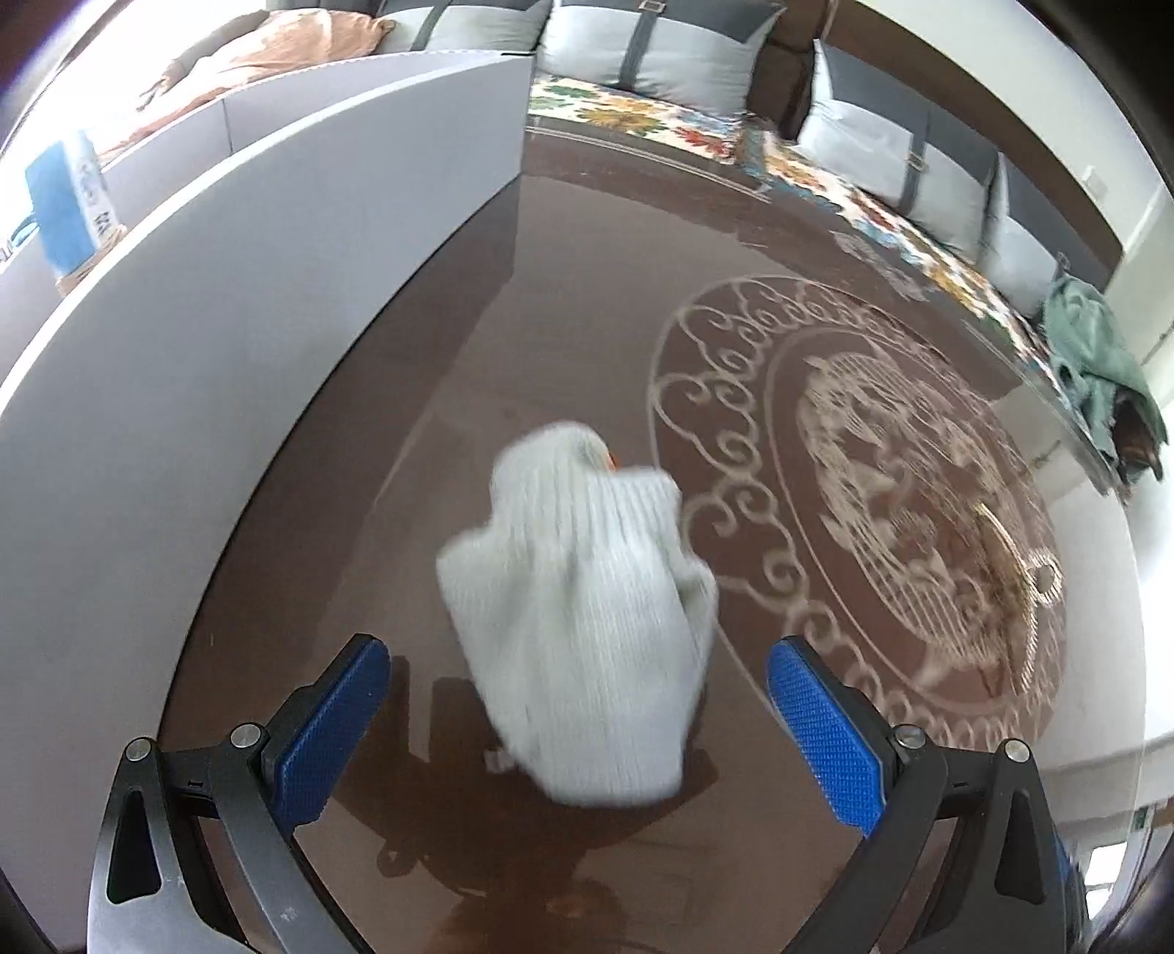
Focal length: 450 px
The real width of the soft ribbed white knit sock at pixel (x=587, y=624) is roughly seven centimetres.
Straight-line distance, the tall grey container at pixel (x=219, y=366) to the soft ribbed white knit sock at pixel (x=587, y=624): thirteen centimetres.
